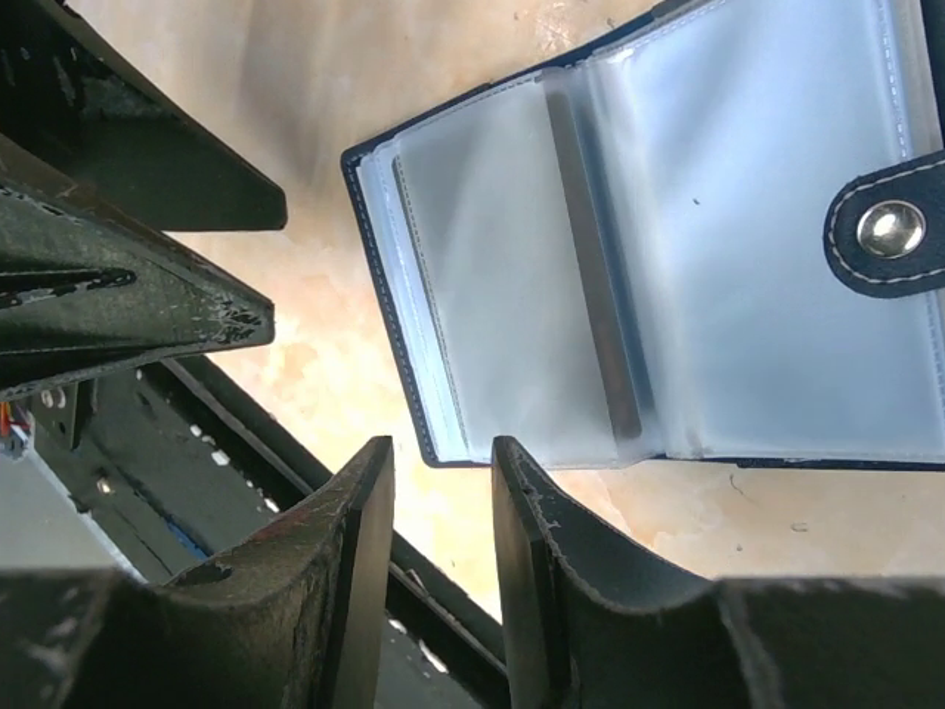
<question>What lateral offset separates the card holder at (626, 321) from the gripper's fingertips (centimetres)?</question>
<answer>4 cm to the right</answer>
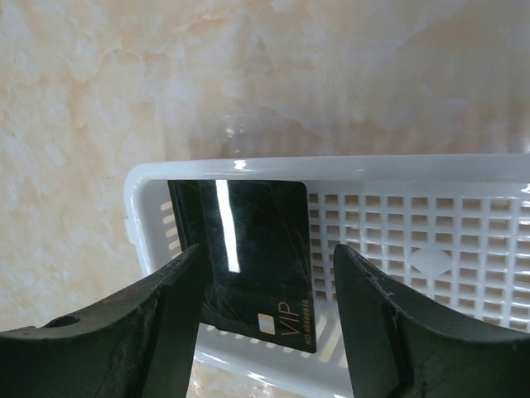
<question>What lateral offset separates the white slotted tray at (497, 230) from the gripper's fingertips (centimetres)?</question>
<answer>9 cm to the right</answer>
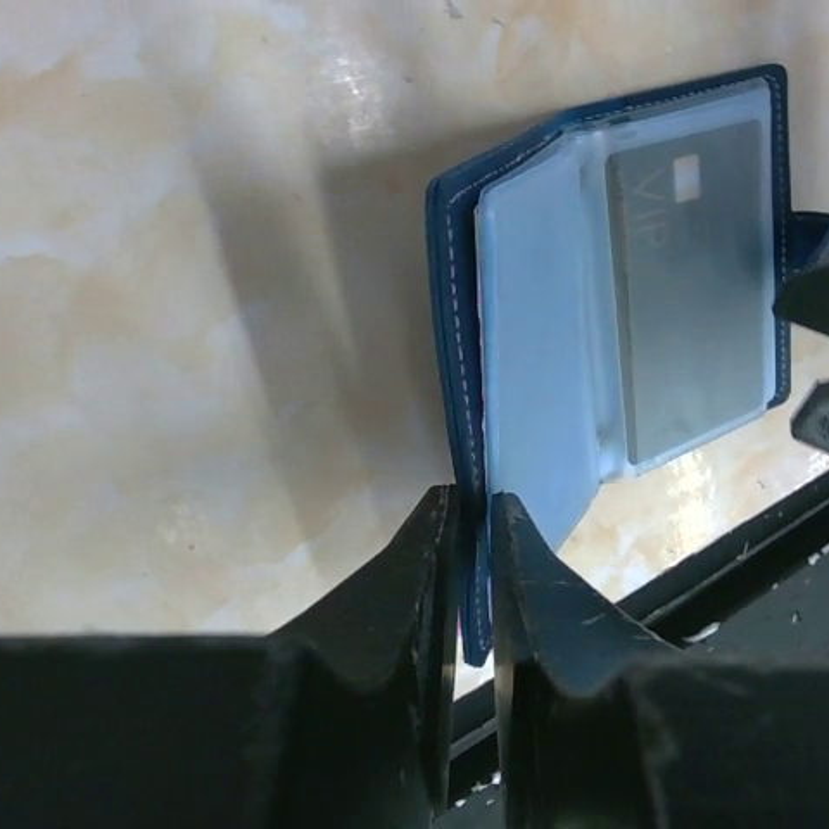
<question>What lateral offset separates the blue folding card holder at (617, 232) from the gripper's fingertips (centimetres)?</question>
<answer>4 cm to the right</answer>
